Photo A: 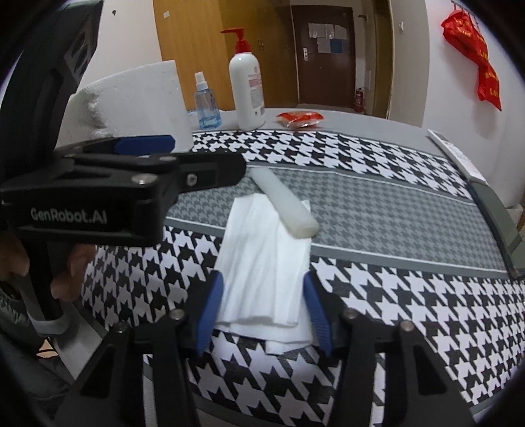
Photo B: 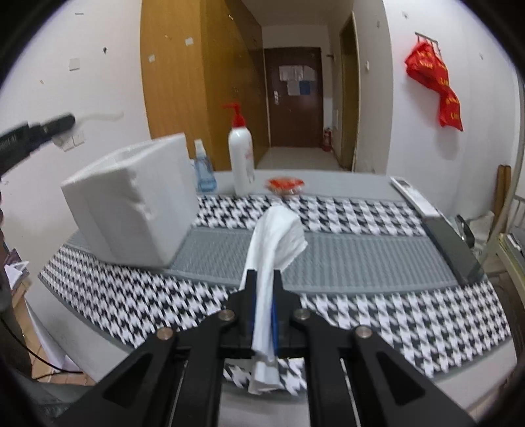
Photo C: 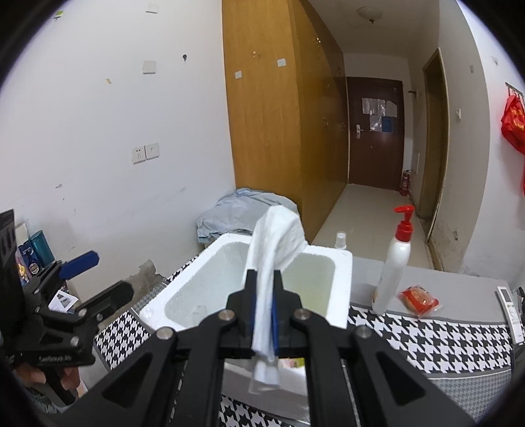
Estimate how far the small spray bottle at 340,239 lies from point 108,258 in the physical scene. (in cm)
About 110.6cm.
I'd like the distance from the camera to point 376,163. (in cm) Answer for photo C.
About 312.0cm.
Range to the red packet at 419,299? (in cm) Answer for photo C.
About 27.9cm.
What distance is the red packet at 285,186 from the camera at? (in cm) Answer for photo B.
About 42.1cm.
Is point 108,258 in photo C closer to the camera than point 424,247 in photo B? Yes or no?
No.
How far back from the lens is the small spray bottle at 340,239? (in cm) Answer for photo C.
About 32.7cm.
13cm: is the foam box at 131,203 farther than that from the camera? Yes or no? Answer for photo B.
Yes.
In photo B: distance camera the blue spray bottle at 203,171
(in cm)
About 45.6cm.
